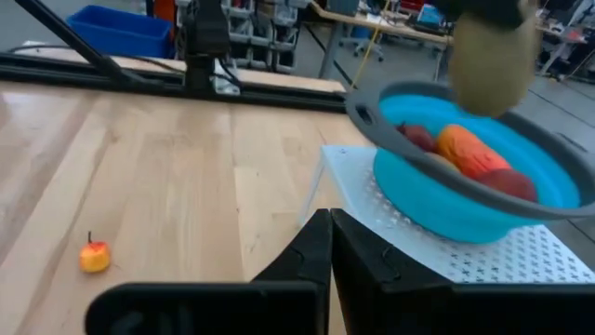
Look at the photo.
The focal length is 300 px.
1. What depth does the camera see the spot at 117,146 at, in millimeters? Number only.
459
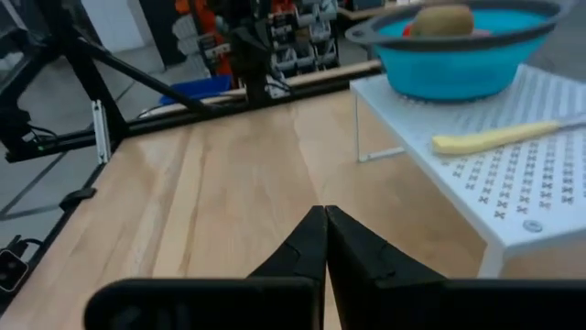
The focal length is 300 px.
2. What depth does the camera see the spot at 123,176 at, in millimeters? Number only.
593
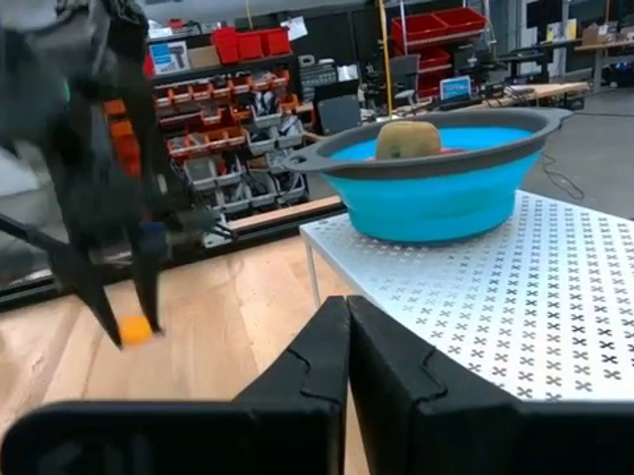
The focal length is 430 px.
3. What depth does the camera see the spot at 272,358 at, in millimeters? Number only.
468
